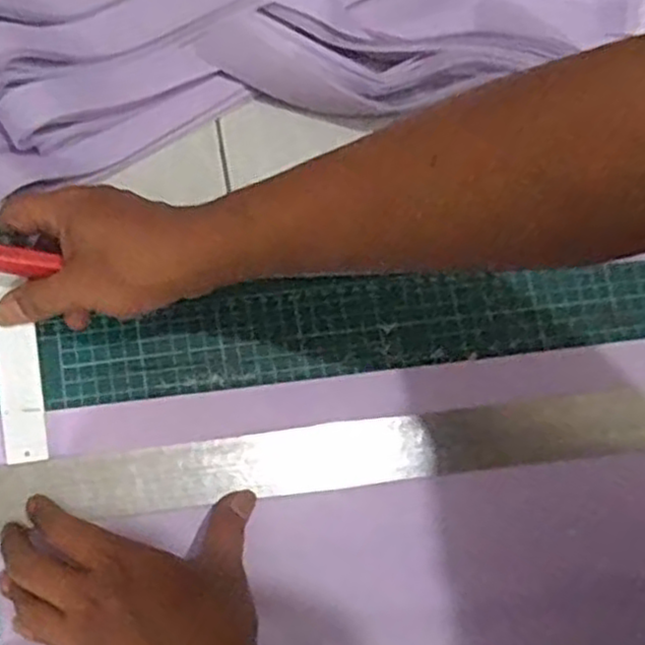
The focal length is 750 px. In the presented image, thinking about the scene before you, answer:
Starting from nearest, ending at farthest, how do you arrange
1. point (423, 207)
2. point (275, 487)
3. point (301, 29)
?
1. point (423, 207)
2. point (275, 487)
3. point (301, 29)

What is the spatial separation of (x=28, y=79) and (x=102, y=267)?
0.497ft

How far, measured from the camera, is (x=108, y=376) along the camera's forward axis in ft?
1.452

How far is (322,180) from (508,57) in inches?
9.14

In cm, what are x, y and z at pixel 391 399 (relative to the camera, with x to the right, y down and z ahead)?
(3.8, 4.8, 46.5)

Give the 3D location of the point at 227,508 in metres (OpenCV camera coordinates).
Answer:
(-0.056, 0.107, 0.418)

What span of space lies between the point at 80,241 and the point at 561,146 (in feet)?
0.761

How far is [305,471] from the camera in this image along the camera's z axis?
44.3cm

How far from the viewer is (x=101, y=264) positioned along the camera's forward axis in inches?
15.12

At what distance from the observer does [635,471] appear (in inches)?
18.90

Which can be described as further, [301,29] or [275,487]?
[301,29]

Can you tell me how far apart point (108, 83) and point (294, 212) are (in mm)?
200

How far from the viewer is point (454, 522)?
45.6 centimetres

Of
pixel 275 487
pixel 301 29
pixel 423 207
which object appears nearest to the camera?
pixel 423 207

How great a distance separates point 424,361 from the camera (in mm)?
486

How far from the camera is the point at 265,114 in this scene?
51.0 cm

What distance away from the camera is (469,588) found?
0.449 meters

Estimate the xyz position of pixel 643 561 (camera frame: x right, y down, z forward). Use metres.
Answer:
(0.181, 0.141, 0.472)

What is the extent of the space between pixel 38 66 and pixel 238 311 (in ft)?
0.644

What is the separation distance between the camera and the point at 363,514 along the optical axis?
446mm

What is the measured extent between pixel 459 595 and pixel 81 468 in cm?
23.1

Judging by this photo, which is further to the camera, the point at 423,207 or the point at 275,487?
the point at 275,487
